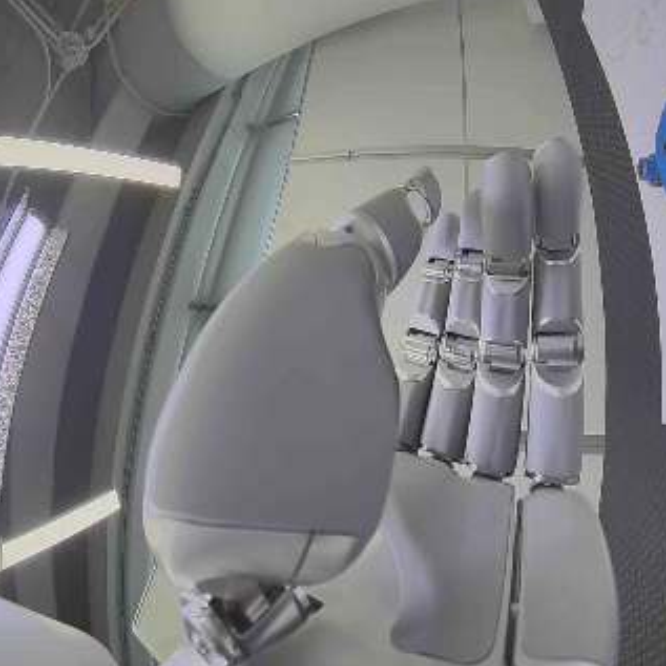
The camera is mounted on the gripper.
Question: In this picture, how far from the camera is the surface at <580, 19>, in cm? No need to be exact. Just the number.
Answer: 18

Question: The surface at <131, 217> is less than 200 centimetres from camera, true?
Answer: yes

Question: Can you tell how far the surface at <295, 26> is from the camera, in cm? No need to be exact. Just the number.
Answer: 114

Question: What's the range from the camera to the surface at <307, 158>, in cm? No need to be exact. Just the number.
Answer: 129

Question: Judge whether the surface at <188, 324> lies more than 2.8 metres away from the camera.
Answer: no

